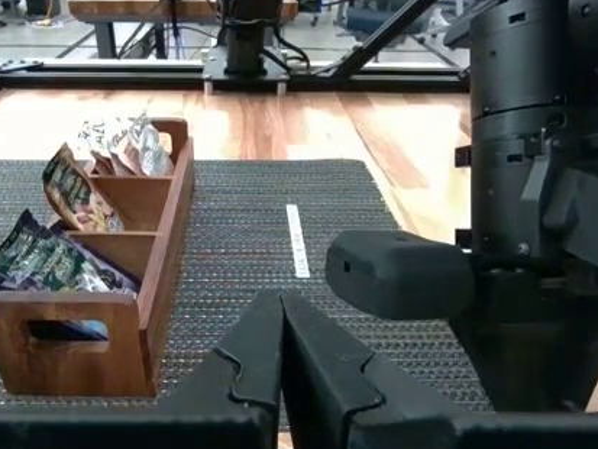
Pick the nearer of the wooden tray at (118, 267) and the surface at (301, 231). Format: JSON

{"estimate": "wooden tray at (118, 267)"}

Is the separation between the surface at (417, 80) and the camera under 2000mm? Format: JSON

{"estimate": true}

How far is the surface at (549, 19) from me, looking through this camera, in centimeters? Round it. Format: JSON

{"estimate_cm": 19}

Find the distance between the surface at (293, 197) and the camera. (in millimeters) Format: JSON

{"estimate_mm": 440}

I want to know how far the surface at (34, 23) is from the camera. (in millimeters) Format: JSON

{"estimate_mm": 3576}

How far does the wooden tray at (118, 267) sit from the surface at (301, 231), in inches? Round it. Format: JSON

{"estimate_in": 6}

